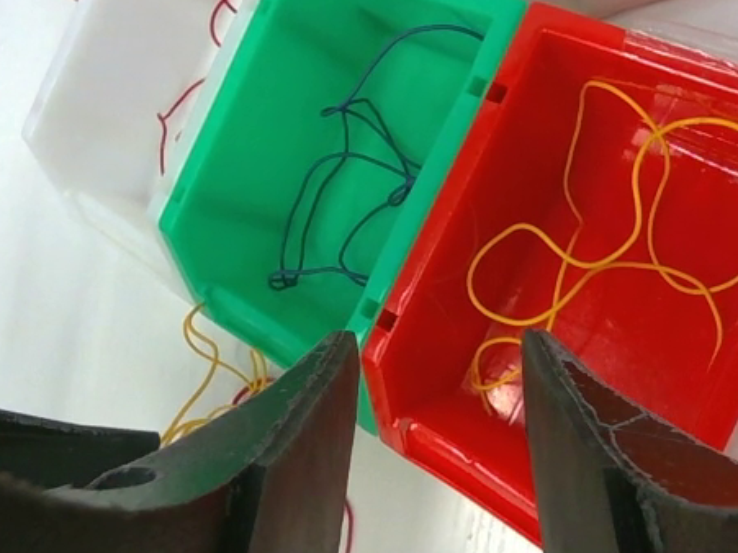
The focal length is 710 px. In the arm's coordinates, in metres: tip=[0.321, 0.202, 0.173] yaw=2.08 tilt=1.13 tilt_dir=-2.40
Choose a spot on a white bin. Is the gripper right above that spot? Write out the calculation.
White bin: pixel (136, 51)
Where the gripper would land: (612, 369)
Error right in the picture ≈ -0.242 m
Error up in the picture ≈ 0.176 m
Picture right, in the arm's axes = (cos(yaw), sin(yaw)) = (cos(2.08), sin(2.08)) = (-0.487, 0.873)
Picture up, in the arm's axes = (-sin(yaw), cos(yaw)) = (-0.873, -0.487)
Move = error right · picture right + error up · picture up = -0.242 · (-0.487, 0.873) + 0.176 · (-0.873, -0.487) = (-0.036, -0.297) m
New position = tip + move = (0.321, 0.202) + (-0.036, -0.297) = (0.285, -0.095) m
Distance to move = √((-0.036)² + (-0.297)²) = 0.299 m
Lined up (within 0.02 m)? 0.299 ≥ 0.02, so no
